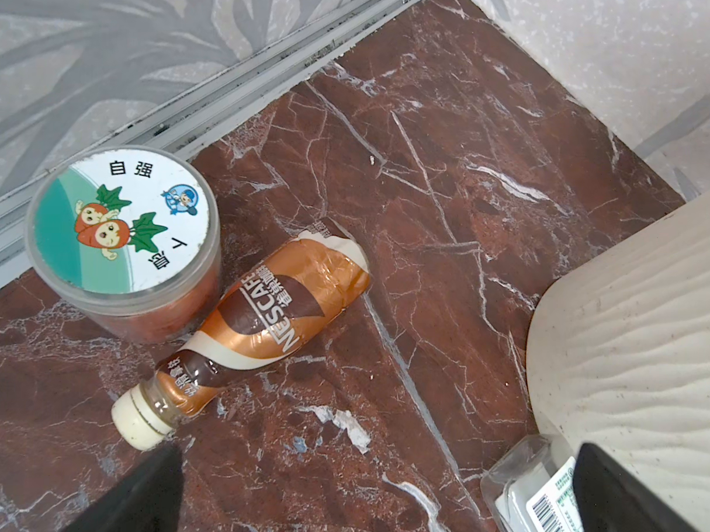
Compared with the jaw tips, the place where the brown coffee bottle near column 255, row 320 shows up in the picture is higher.
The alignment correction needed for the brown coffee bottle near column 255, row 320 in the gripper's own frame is 0.068 metres left and 0.051 metres down.
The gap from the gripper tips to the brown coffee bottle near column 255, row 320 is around 0.152 metres.
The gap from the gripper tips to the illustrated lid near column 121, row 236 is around 0.166 metres.
